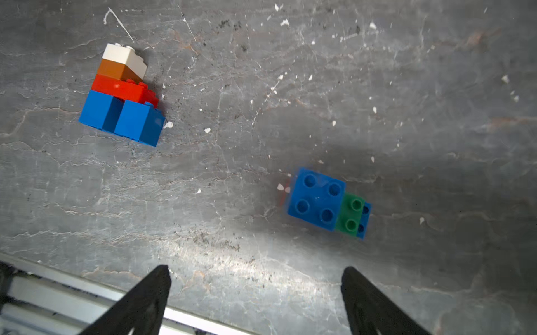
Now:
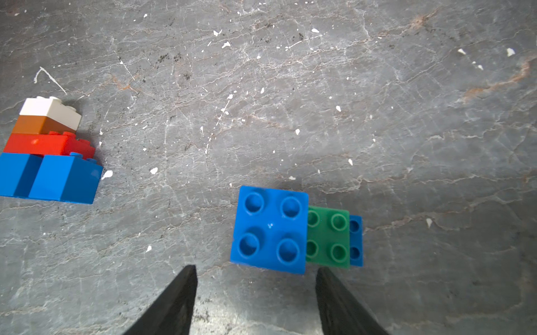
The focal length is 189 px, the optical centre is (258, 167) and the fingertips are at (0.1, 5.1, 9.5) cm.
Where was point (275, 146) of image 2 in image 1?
[312, 132]
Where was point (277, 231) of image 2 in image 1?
[322, 202]
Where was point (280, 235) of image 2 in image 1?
[323, 205]
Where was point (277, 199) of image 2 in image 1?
[325, 181]
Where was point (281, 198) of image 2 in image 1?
[328, 182]
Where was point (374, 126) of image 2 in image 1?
[401, 133]
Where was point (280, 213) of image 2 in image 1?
[326, 191]
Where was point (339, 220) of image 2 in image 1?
[357, 203]
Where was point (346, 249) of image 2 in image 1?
[357, 224]
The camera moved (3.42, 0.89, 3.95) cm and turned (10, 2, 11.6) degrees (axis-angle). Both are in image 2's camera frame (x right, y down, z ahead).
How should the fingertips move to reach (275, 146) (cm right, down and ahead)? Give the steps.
Same point in image 1: (312, 132)
Lens distortion: small
Without the rotation = (312, 132) rotated by (-10, -2, -11.6) degrees = (299, 156)
Parallax in x = 299 - 275 = 24 px
Pixels from centre = 299 - 258 = 41 px
Depth = (focal length * move right - pixels from centre * move ahead) / parallax = (189 * 3.42 - 41 * 3.95) / 24 = (646.38 - 161.95) / 24 = 484.43 / 24 = 20.2 cm
Right of the camera = (x - centre x) * depth / focal length = (275 - 258) * 20.2 / 189 = 1.8 cm
Down from the camera = (y - centre y) * depth / focal length = (146 - 167) * 20.2 / 189 = -2.2 cm
From the fingertips = (right, down, depth) - fingertips = (1.8, -2.2, 20.2) - (0.1, 5.1, 9.5) = (1.7, -7.3, 10.7) cm
Would closing now pinch that exact spot? no
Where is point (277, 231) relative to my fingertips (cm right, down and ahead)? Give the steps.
Same point in image 1: (322, 202)
Lens distortion: small
Without the rotation = (322, 202) rotated by (-10, -2, -11.6) degrees = (327, 223)
Parallax in x = 327 - 277 = 50 px
Pixels from centre = 327 - 258 = 69 px
Depth = (focal length * move right - pixels from centre * move ahead) / parallax = (189 * 3.42 - 69 * 3.95) / 50 = (646.38 - 272.55) / 50 = 373.83 / 50 = 7.5 cm
Right of the camera = (x - centre x) * depth / focal length = (277 - 258) * 7.5 / 189 = 0.8 cm
Down from the camera = (y - centre y) * depth / focal length = (231 - 167) * 7.5 / 189 = 2.5 cm
From the fingertips = (right, down, depth) - fingertips = (0.8, 2.5, 7.5) - (0.1, 5.1, 9.5) = (0.7, -2.6, -2.0) cm
Would closing now pinch that exact spot? no
